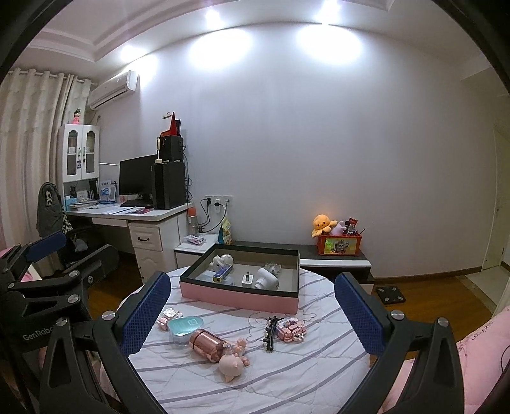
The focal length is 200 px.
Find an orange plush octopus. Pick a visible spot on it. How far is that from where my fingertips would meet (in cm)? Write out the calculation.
Where the fingertips would meet: at (252, 272), depth ≈ 12.9 cm
Orange plush octopus: at (323, 224), depth ≈ 135.9 cm
Ahead = object depth - fingertip depth = 135.9 - 12.9 = 123.0 cm
Right of the fingertips ≈ 51.8 cm
Down from the fingertips ≈ 1.0 cm
Straight-line distance = √(ahead² + right² + down²) = √(123.0² + 51.8² + 1.0²) = 133.5 cm
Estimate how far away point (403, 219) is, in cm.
136.1
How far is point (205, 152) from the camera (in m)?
1.58
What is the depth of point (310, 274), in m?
0.54
